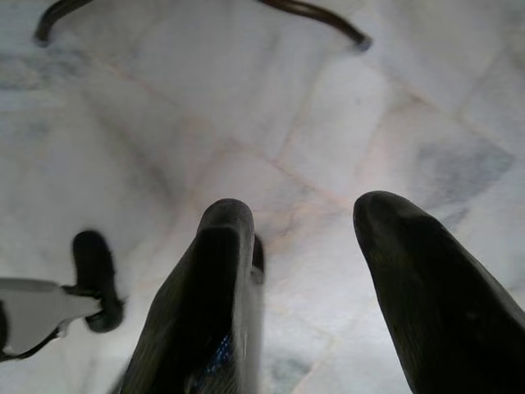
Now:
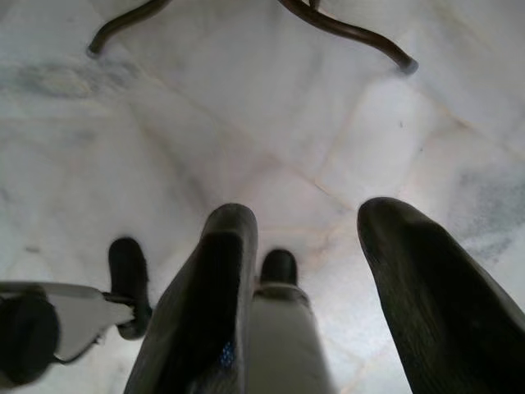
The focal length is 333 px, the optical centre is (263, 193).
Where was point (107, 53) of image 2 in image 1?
[56, 41]
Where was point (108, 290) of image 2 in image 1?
[73, 283]
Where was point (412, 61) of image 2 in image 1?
[366, 38]
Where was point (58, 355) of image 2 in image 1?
[9, 351]
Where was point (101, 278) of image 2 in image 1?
[65, 272]
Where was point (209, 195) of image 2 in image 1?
[171, 183]
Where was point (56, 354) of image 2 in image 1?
[5, 350]
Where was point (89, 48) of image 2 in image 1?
[36, 35]
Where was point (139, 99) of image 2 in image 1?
[92, 88]
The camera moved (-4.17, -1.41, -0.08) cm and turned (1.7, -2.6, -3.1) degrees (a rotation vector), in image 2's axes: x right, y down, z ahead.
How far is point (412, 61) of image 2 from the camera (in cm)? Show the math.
Match in image 1: (366, 38)
Lens distortion: small
With the camera's turn undone = (366, 38) rotated by (-1.7, 2.6, 3.1) degrees = (389, 54)
Parallax in x = 389 - 412 = -23 px
Pixels from centre = 389 - 263 = 126 px
Depth = (focal length * move right - pixels from centre * move ahead) / parallax = (333 * (-4.17) - 126 * (-0.08)) / (-23) = (-1388.61 - (-10.08)) / (-23) = -1378.53 / (-23) = 59.9 cm
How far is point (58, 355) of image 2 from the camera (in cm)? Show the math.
Match in image 1: (9, 351)
Lens distortion: small
With the camera's turn undone = (9, 351) rotated by (-1.7, 2.6, 3.1) degrees = (21, 344)
Parallax in x = 21 - 58 = -37 px
Pixels from centre = 21 - 263 = -242 px
Depth = (focal length * move right - pixels from centre * move ahead) / parallax = (333 * (-4.17) - (-242) * (-0.08)) / (-37) = (-1388.61 - 19.36) / (-37) = -1407.97 / (-37) = 38.1 cm
